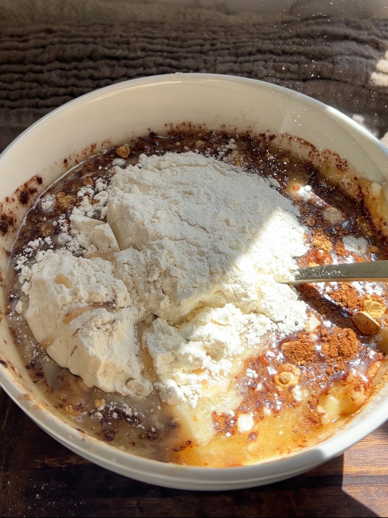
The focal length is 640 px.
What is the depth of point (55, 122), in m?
0.360
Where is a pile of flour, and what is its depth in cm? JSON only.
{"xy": [167, 276], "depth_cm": 31.8}
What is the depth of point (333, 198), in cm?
37.2
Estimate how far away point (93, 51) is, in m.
0.419
